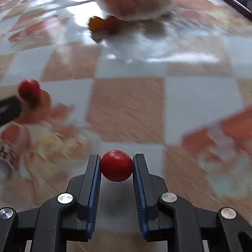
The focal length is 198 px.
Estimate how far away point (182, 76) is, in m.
0.166
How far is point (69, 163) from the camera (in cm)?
14.6
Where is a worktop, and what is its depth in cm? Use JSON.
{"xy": [201, 98], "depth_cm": 15.1}
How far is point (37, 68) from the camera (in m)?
0.217
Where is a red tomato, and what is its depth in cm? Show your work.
Pixel: (116, 166)
Opposite edges: (116, 149), (116, 182)
Size in pixels = 182 - 149 = 33 px
True size ~ 2.0 cm
Depth = focal length * true size / size in pixels = 198 * 2.0 / 33 = 12.0 cm
